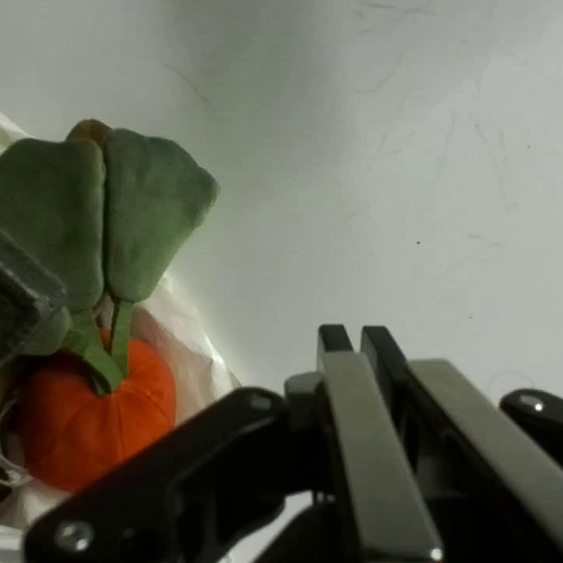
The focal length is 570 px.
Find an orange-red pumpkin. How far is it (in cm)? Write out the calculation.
Pixel: (83, 428)
Edges: (23, 452), (162, 359)
Size in the image = sqrt((162 - 23)^2 + (452 - 359)^2) = 167 px
Physical size: about 7.7 cm
Distance from the camera = focal length * physical size / size in the image = 570 * 7.7 / 167 = 26.3 cm
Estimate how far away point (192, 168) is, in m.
0.279
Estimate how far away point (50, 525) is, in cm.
8.1
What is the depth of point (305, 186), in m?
0.312
